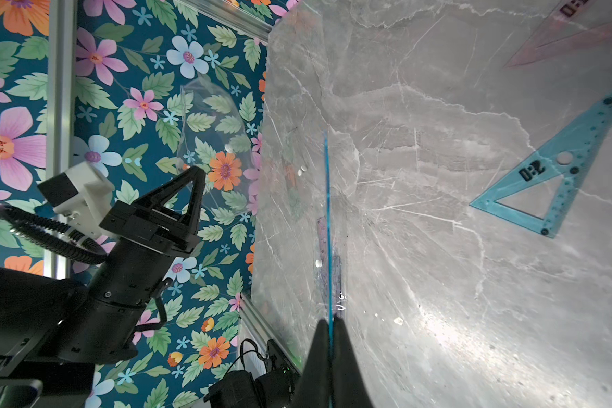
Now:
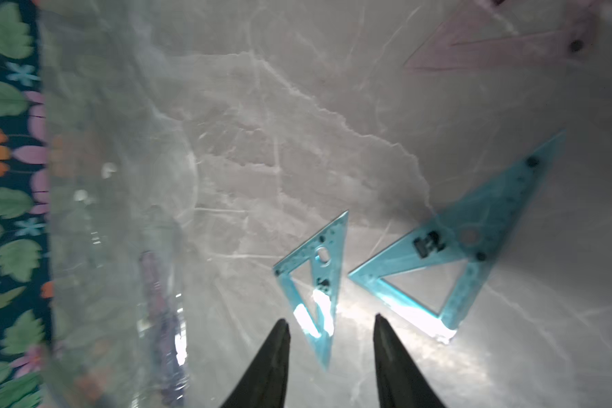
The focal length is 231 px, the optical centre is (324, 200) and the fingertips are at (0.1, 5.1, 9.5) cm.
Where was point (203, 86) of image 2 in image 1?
[366, 109]
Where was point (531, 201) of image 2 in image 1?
out of view
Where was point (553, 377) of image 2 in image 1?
out of view
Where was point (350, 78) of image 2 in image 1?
[467, 82]
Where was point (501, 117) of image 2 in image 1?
[580, 79]
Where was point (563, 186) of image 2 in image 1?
out of view
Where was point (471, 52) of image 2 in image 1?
[554, 47]
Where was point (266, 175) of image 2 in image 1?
[408, 152]
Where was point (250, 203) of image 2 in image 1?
[397, 172]
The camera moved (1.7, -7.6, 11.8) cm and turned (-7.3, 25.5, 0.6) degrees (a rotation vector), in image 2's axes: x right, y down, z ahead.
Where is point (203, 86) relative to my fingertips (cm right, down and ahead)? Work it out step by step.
In image 1: (366, 109)
Lens distortion: small
Corrected for the turn = (366, 109) rotated by (7.3, -25.5, -0.6) degrees = (259, 70)
Parallax in x = 259 - 203 = 56 px
Pixels from centre = 259 - 324 = -65 px
Depth = (focal length * move right - pixels from centre * move ahead) / parallax = (231 * 1.7 - (-65) * 11.8) / 56 = (392.7 - (-767)) / 56 = 1159.7 / 56 = 20.7 cm
Right of the camera ~ -10.9 cm
Down from the camera ~ -9.5 cm
Offset = (right, down, depth) - fingertips = (-10.9, -9.5, 20.7) - (0.1, 5.1, 9.5) = (-11.0, -14.6, 11.2) cm
Between the fingers? no
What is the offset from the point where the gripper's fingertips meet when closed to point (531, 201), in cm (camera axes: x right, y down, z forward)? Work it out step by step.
In image 1: out of view, so can't triangulate
Depth by eye ~ 11.0 cm
Right of the camera = (x - centre x) * depth / focal length = (531 - 324) * 11.0 / 231 = 9.9 cm
Down from the camera = (y - centre y) * depth / focal length = (201 - 200) * 11.0 / 231 = 0.0 cm
Offset = (right, down, depth) - fingertips = (9.9, 0.0, 11.0) - (0.1, 5.1, 9.5) = (9.8, -5.1, 1.5) cm
Between the fingers? no
